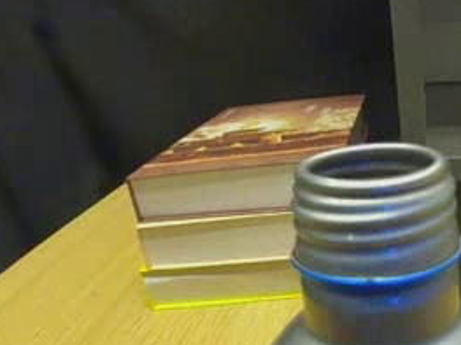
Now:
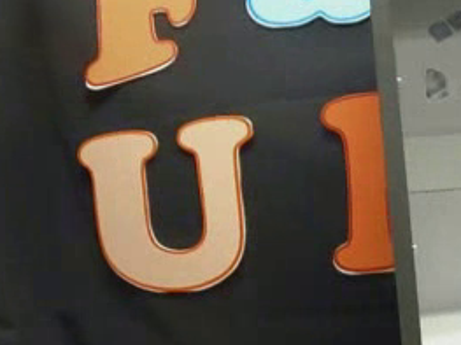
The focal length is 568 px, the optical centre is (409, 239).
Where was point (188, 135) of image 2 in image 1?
out of view
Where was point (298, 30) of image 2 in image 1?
out of view
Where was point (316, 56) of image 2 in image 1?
out of view
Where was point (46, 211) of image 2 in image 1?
out of view
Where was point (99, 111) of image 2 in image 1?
out of view
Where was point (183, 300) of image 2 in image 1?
out of view
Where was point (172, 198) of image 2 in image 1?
out of view
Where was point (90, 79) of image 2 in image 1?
out of view
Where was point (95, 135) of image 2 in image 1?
out of view
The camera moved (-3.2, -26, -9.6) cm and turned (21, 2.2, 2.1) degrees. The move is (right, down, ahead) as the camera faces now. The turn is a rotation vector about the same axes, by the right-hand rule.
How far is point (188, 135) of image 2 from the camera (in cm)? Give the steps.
Same point in image 1: out of view, so can't triangulate
Depth ≈ 85.5 cm
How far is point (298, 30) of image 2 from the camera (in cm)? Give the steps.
Same point in image 1: out of view, so can't triangulate
Depth ≈ 86.9 cm
